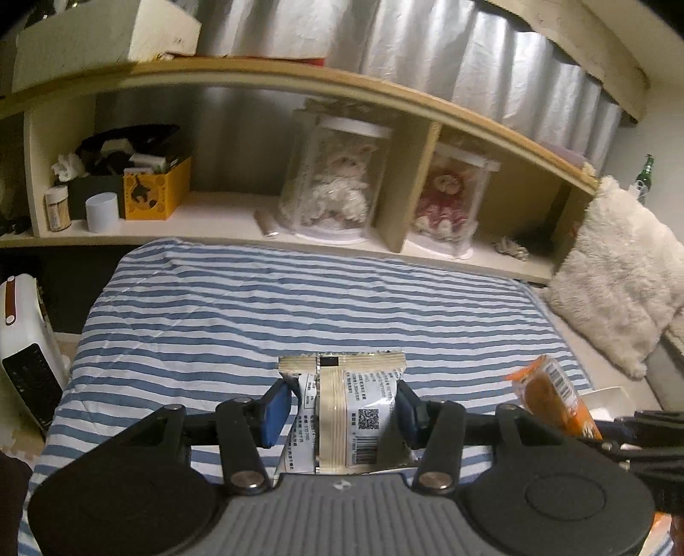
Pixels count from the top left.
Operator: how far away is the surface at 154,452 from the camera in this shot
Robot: 6.4 centimetres
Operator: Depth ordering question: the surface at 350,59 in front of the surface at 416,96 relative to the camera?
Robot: no
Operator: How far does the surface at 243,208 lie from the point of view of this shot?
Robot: 60.9 centimetres
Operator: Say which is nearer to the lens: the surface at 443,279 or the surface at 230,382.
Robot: the surface at 230,382
